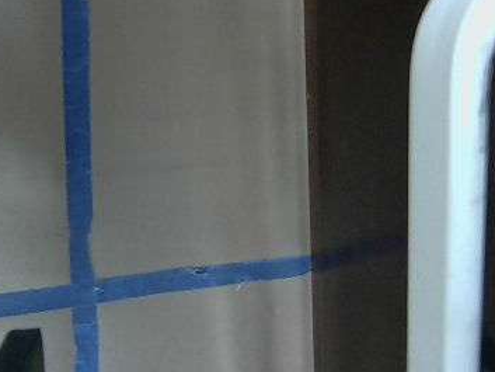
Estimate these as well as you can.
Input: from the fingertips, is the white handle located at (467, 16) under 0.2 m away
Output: Yes.
